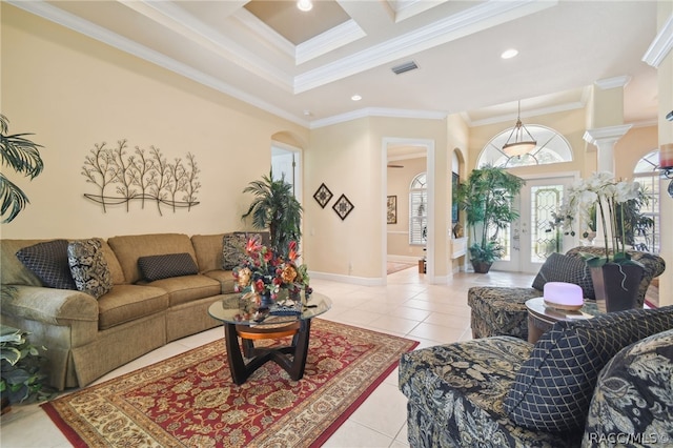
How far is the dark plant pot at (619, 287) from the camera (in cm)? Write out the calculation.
Edges: (590, 275), (643, 275)
Actual size ~ 30.3 cm
Size in pixels = 643 - 590 = 53 px
Focal length ~ 290 px
Distance = focal length * actual size / size in pixels = 290 * 30.3 / 53 = 165.8 cm
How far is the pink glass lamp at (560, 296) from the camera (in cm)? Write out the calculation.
Edges: (543, 297), (583, 297)
Actual size ~ 25.5 cm
Size in pixels = 583 - 543 = 40 px
Distance = focal length * actual size / size in pixels = 290 * 25.5 / 40 = 184.9 cm
